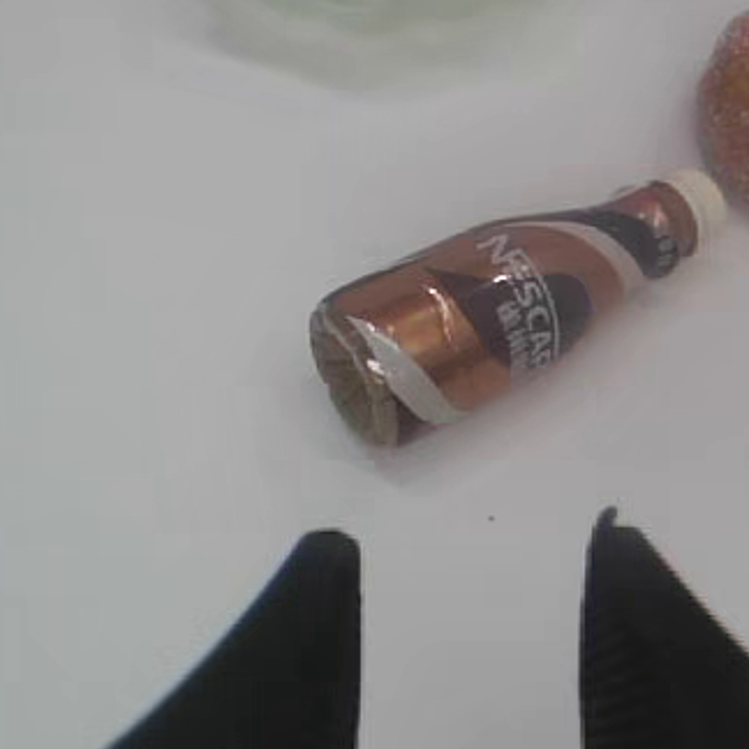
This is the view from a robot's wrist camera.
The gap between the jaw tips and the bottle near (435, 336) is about 25.3 cm.
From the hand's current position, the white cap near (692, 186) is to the right.
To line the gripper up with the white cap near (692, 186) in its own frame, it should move 9.0 cm to the right and 4.0 cm down.
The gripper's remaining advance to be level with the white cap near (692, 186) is 32.9 cm.
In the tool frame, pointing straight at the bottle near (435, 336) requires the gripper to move down.
